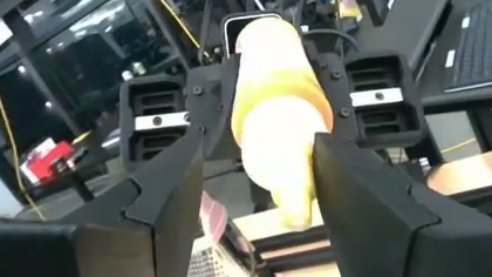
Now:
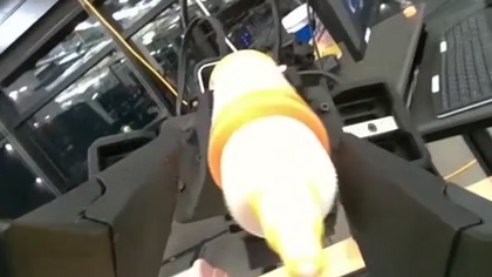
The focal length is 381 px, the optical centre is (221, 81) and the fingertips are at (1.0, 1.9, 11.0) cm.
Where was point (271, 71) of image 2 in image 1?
[293, 44]
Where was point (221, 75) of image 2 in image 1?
[248, 41]
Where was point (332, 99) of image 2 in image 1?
[344, 67]
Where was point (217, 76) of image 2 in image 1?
[244, 40]
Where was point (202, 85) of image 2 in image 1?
[227, 41]
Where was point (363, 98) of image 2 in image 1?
[375, 67]
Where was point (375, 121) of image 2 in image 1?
[383, 90]
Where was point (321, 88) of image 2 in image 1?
[336, 55]
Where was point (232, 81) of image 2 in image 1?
[259, 50]
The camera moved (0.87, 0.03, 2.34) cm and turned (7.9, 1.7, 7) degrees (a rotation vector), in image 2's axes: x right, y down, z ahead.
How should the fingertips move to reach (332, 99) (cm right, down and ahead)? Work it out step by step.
Match in image 1: (344, 67)
Lens distortion: small
With the camera's turn undone = (344, 67) rotated by (-7.9, -1.7, -7) degrees = (332, 105)
Disparity in y = 105 - 99 = 6 px, too small to triangulate
Estimated depth: about 23.2 cm
Right of the camera = (x - centre x) * depth / focal length = (332 - 221) * 23.2 / 381 = 6.8 cm
Down from the camera = (y - centre y) * depth / focal length = (99 - 81) * 23.2 / 381 = 1.1 cm
Offset = (right, down, depth) - fingertips = (6.8, 1.1, 23.2) - (1.0, 1.9, 11.0) = (5.8, -0.8, 12.2) cm
Between the fingers? no
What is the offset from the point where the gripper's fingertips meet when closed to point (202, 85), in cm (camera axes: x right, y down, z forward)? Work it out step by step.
Match in image 1: (227, 41)
Lens distortion: small, but the point shifts too little to triangulate reliably
Estimated depth: about 24.3 cm
Right of the camera = (x - centre x) * depth / focal length = (202 - 221) * 24.3 / 381 = -1.2 cm
Down from the camera = (y - centre y) * depth / focal length = (85 - 81) * 24.3 / 381 = 0.3 cm
Offset = (right, down, depth) - fingertips = (-1.2, 0.3, 24.3) - (1.0, 1.9, 11.0) = (-2.2, -1.6, 13.3) cm
Between the fingers? no
